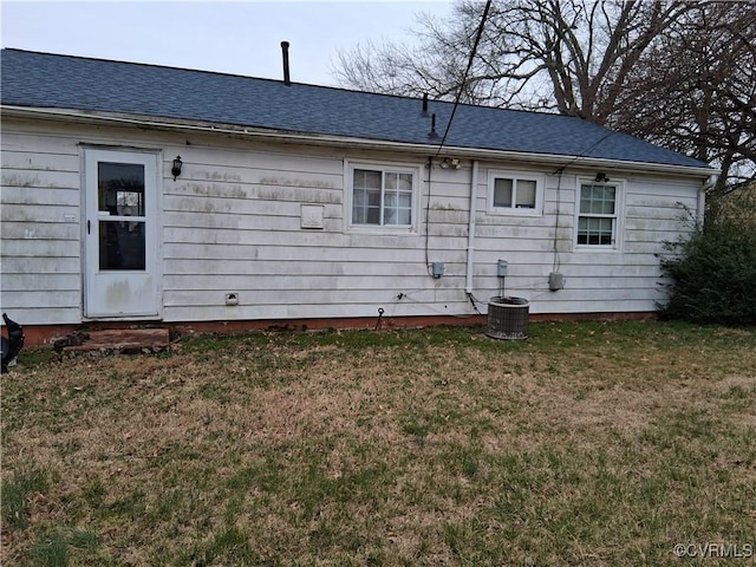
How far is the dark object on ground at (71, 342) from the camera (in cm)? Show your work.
Edge pixels: (52, 348), (89, 335)
True size: about 41.1 cm
Size in pixels = sqrt((89 - 52)^2 + (348 - 335)^2) = 39 px
Focal length: about 480 px
Distance = focal length * true size / size in pixels = 480 * 41.1 / 39 = 505.8 cm
